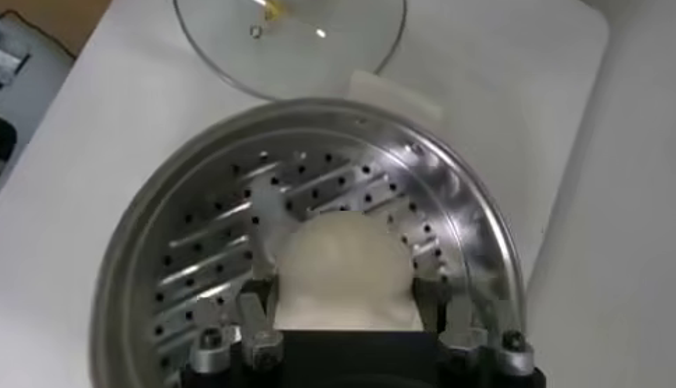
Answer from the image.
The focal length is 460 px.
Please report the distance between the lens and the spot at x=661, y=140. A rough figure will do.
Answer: 54 cm
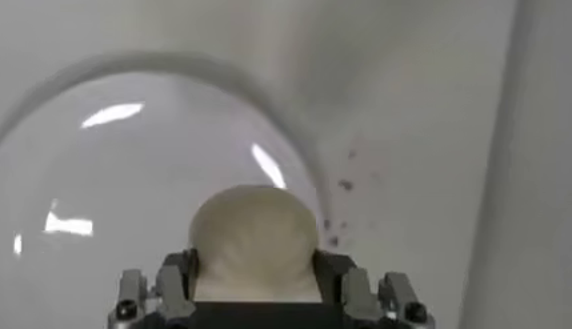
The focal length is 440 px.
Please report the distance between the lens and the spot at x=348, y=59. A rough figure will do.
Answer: 39 cm
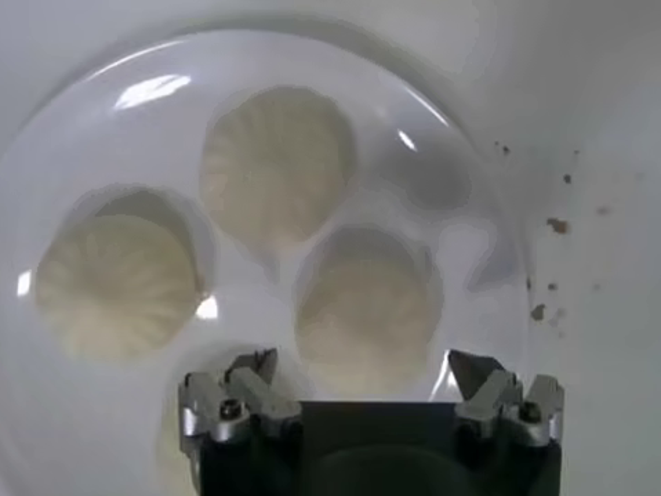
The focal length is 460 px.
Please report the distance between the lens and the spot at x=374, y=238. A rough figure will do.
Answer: 27 cm
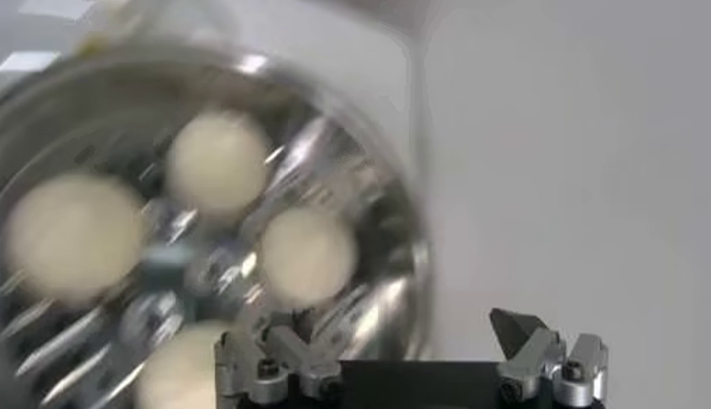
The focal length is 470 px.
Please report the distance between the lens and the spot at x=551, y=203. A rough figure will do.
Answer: 51 cm
